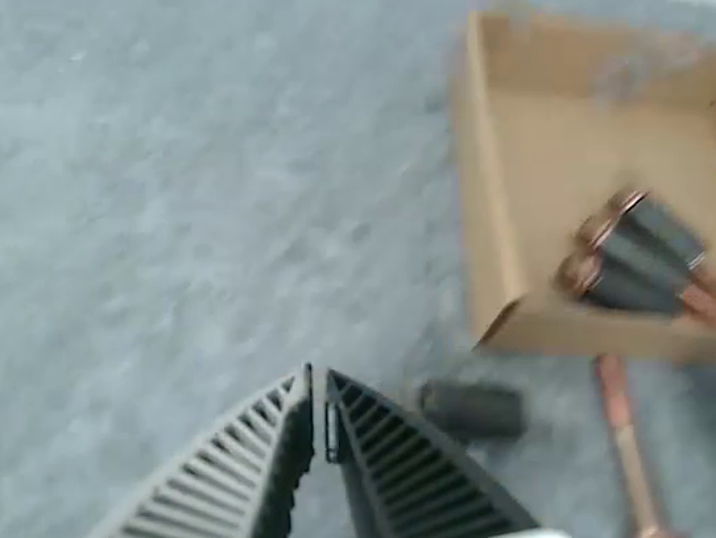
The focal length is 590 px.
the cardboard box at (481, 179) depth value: 20cm
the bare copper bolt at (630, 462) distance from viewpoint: 18cm
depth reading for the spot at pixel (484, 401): 17cm
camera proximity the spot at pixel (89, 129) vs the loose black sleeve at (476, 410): The loose black sleeve at (476, 410)
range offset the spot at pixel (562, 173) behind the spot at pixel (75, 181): 3cm
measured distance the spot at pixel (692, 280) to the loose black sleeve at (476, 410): 10cm
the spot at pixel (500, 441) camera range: 18cm
